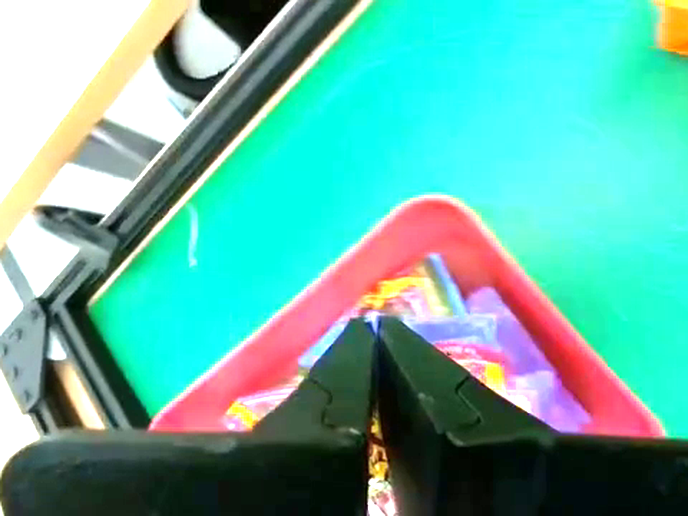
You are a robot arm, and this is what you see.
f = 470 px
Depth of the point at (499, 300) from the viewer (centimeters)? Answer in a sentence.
I'd estimate 21.8 cm.
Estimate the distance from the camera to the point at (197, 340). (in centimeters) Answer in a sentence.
It's about 28.8 cm away.
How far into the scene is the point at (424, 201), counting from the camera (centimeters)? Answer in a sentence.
It's about 17.8 cm away.
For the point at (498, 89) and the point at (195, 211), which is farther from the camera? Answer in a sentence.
It's the point at (195, 211).
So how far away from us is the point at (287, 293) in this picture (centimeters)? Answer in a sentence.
It's roughly 27.1 cm from the lens.
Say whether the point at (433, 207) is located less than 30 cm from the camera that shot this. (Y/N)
Y.
